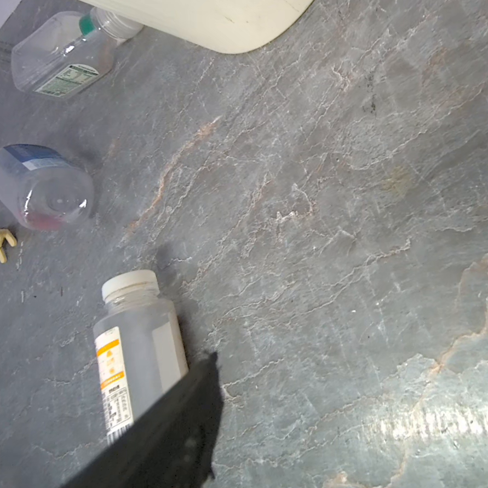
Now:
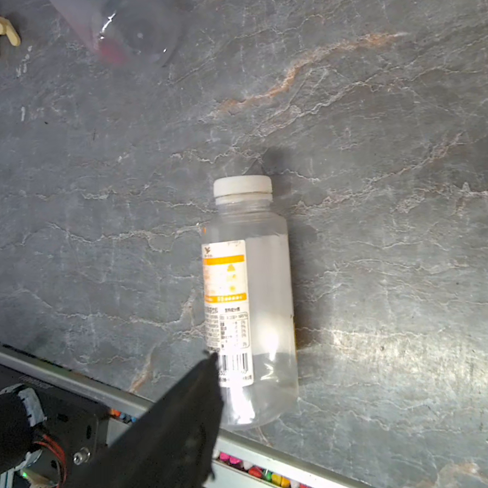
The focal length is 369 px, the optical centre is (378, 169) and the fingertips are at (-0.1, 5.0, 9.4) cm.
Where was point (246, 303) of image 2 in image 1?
[124, 379]
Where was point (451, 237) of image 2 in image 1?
[279, 263]
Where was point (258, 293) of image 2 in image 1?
[136, 368]
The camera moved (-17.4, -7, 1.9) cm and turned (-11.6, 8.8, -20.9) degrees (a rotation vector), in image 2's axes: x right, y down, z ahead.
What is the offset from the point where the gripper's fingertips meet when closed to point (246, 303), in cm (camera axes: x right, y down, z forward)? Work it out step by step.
Match in image 1: (124, 379)
Lens distortion: small
Corrected for the turn = (124, 379) rotated by (11.6, -8.8, 20.9) degrees = (1, 194)
Parallax in x = 1 - 246 = -245 px
Pixels from centre = 1 - 378 = -377 px
Depth = (focal length * move right - pixels from centre * move ahead) / parallax = (369 * (-17.4) - (-377) * 1.9) / (-245) = (-6420.6 - (-716.3)) / (-245) = -5704.3 / (-245) = 23.3 cm
Right of the camera: about -8.4 cm
Down from the camera: about 8.0 cm
Offset = (right, down, depth) - fingertips = (-8.4, 8.0, 23.3) - (-0.1, 5.0, 9.4) = (-8.3, 3.0, 13.9) cm
Would closing now pinch that exact spot? no
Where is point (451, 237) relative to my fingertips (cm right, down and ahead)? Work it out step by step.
Match in image 1: (279, 263)
Lens distortion: small
Corrected for the turn = (279, 263) rotated by (11.6, -8.8, 20.9) degrees = (204, 138)
Parallax in x = 204 - 451 = -247 px
Pixels from centre = 204 - 378 = -174 px
Depth = (focal length * move right - pixels from centre * move ahead) / parallax = (369 * (-17.4) - (-174) * 1.9) / (-247) = (-6420.6 - (-330.6)) / (-247) = -6090 / (-247) = 24.7 cm
Right of the camera: about 4.9 cm
Down from the camera: about 4.3 cm
Offset = (right, down, depth) - fingertips = (4.9, 4.3, 24.7) - (-0.1, 5.0, 9.4) = (5.0, -0.7, 15.3) cm
Would closing now pinch that exact spot? no
